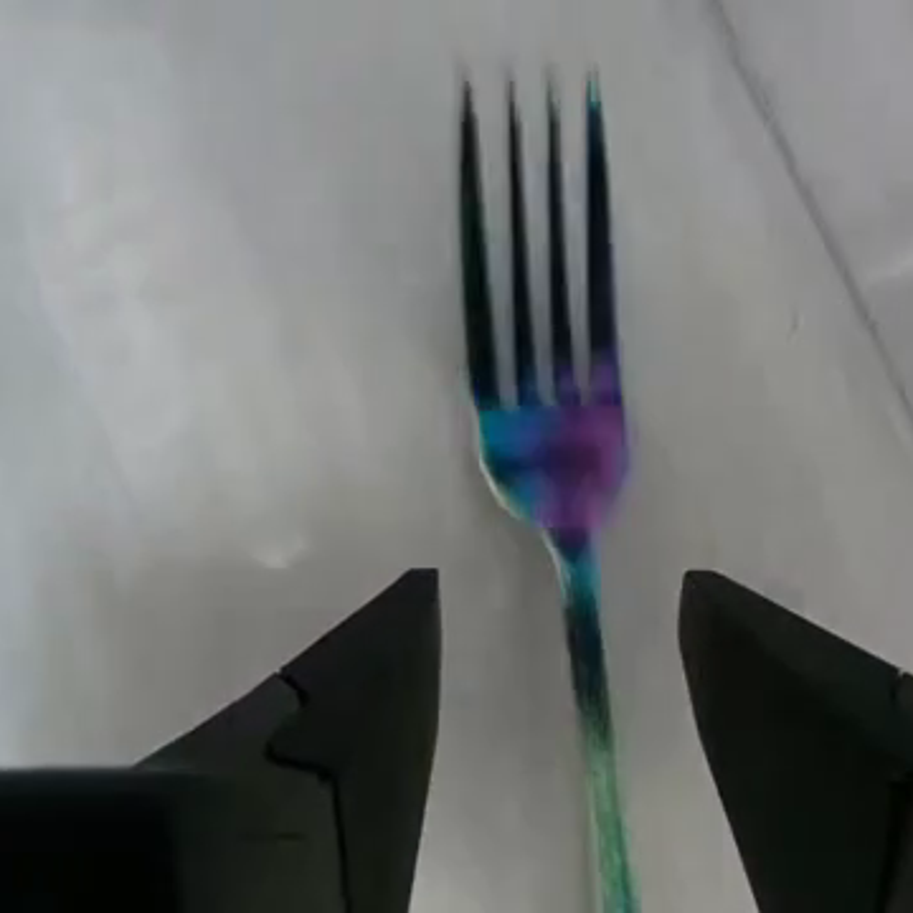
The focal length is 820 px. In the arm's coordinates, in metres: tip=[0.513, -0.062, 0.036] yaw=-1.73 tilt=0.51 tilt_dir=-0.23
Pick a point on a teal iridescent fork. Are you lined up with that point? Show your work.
Teal iridescent fork: at (546, 445)
Where the gripper would land: (535, 604)
Offset right in the image ≈ 0.002 m
Offset up in the image ≈ 0.028 m
Image right, in the arm's axes = (cos(yaw), sin(yaw)) = (cos(-1.73), sin(-1.73)) = (-0.159, -0.987)
Image up, in the arm's axes = (-sin(yaw), cos(yaw)) = (0.987, -0.159)
Move = offset right * image right + offset up * image up = 0.002 * (-0.159, -0.987) + 0.028 * (0.987, -0.159) = (0.027, -0.006) m
Target = tip + move = (0.513, -0.062) + (0.027, -0.006) = (0.540, -0.068) m
Length of the move = sqrt(0.027^2 + (-0.006)^2) = 0.028 m
Lined up (within 0.02 m)? 0.028 >= 0.02, so no
